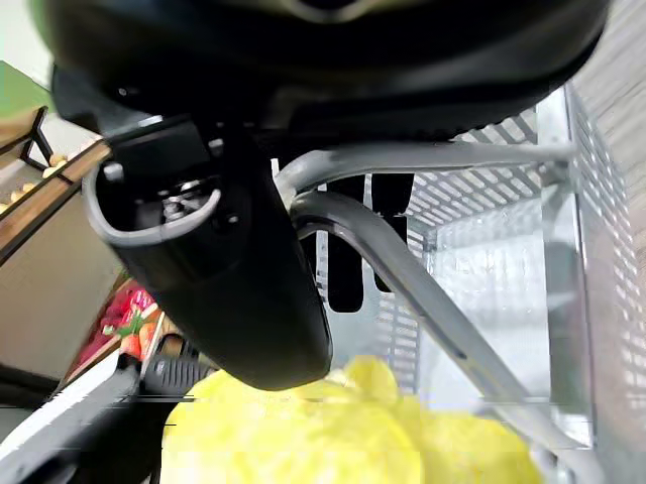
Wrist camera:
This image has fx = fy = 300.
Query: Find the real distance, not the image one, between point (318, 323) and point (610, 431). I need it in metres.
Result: 0.192 metres
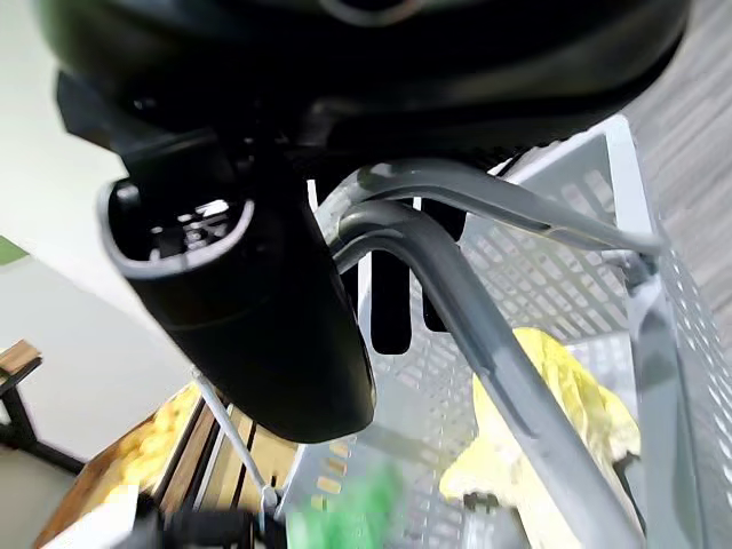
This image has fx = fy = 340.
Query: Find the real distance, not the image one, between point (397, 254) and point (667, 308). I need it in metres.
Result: 0.139 metres
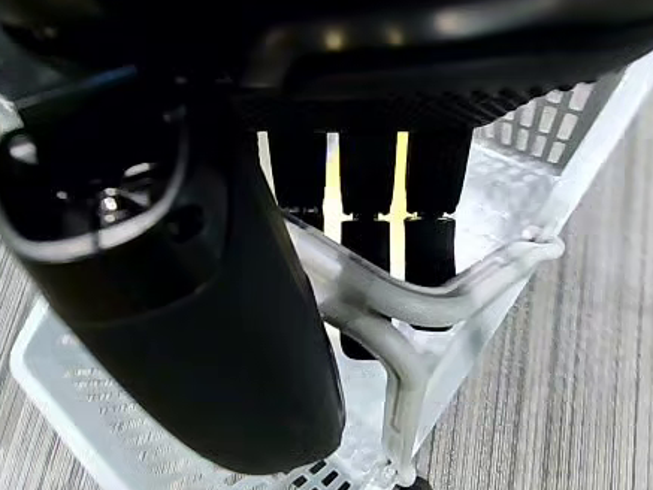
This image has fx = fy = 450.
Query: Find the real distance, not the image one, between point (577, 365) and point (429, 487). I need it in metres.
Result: 0.249 metres
